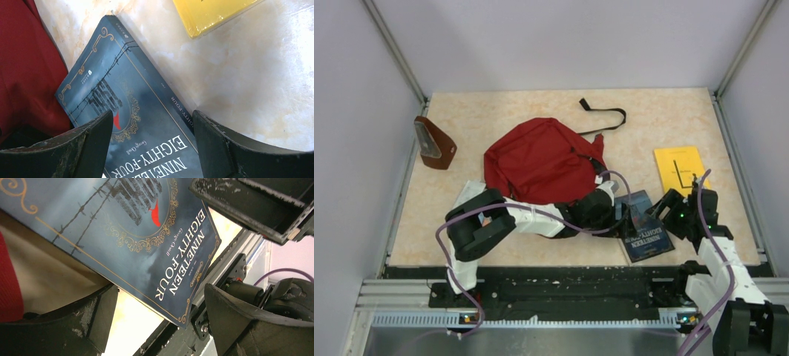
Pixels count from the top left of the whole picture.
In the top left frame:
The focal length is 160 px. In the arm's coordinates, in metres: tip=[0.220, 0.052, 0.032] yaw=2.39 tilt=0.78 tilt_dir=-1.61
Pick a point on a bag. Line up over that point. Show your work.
Bag: at (26, 66)
Where the gripper would land: (154, 111)
Offset right in the image ≈ -0.169 m
Offset up in the image ≈ 0.030 m
Image right, in the arm's axes = (cos(yaw), sin(yaw)) = (cos(2.39), sin(2.39)) = (-0.731, 0.683)
Image up, in the arm's axes = (-sin(yaw), cos(yaw)) = (-0.683, -0.731)
Move = offset right × image right + offset up × image up = -0.169 × (-0.731, 0.683) + 0.030 × (-0.683, -0.731) = (0.103, -0.137) m
Goal = tip + move = (0.220, 0.052) + (0.103, -0.137) = (0.323, -0.085) m
Length of the move = √(0.103² + (-0.137)²) = 0.171 m
Lined up before the move (within 0.02 m)? 0.171 ≥ 0.02, so no
